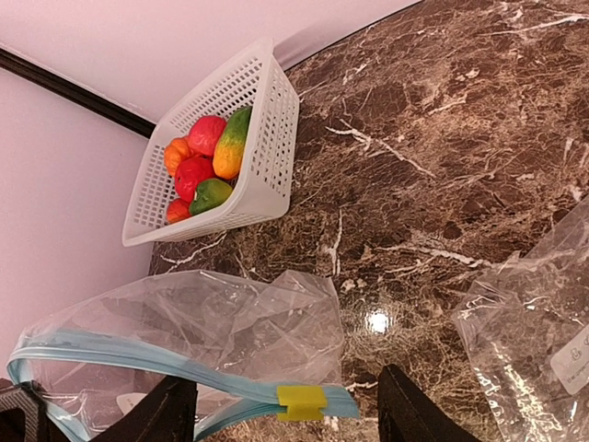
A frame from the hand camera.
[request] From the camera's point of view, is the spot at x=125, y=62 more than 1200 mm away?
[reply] no
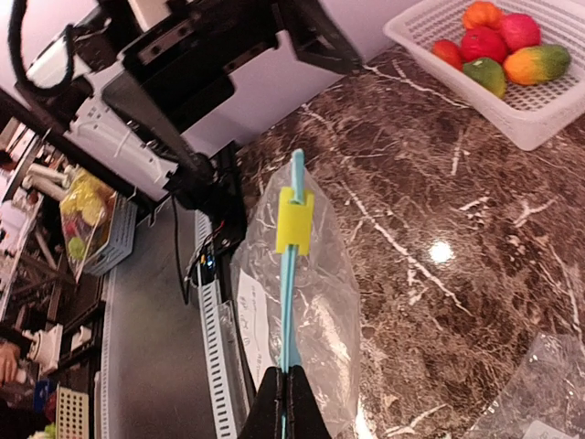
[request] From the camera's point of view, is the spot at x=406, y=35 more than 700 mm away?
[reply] no
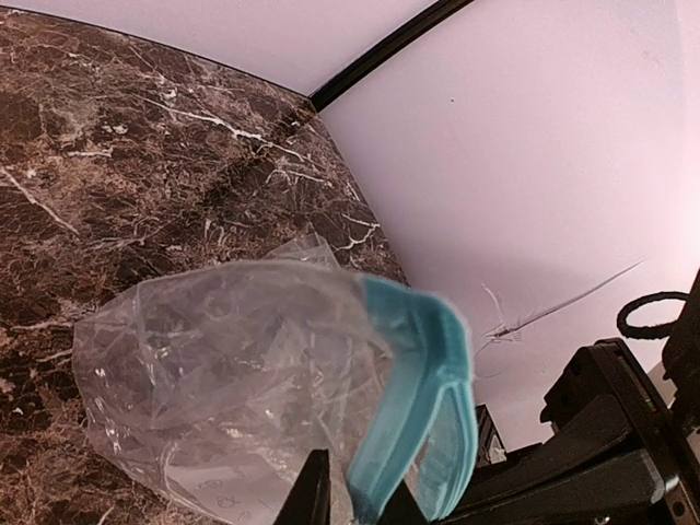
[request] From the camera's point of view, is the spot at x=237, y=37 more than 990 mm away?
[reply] no
